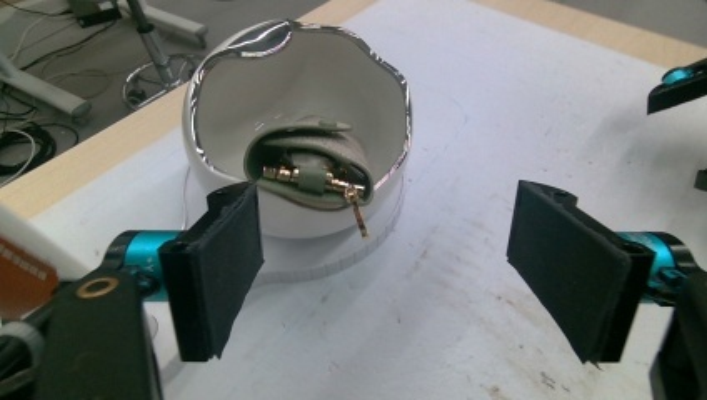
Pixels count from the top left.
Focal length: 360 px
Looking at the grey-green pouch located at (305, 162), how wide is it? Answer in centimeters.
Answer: Approx. 5.8 centimeters
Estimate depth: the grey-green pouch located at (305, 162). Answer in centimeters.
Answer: Approx. 17.0 centimeters
